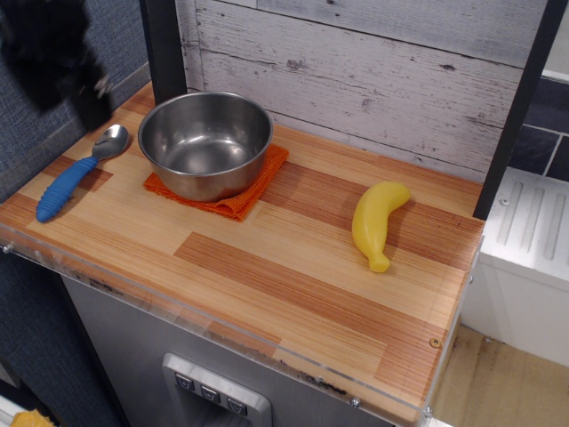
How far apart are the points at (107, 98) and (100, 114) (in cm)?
1.5
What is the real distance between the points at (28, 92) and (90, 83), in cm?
7.7
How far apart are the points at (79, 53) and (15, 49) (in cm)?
7.1
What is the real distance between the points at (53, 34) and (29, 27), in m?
0.018
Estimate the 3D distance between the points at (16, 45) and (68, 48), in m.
0.044
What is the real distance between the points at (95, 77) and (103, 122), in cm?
4.9
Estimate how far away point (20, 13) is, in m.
0.350
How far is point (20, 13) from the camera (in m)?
0.350
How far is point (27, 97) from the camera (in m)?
0.423
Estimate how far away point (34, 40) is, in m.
0.363
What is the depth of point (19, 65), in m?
0.402
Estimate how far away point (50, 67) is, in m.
0.391
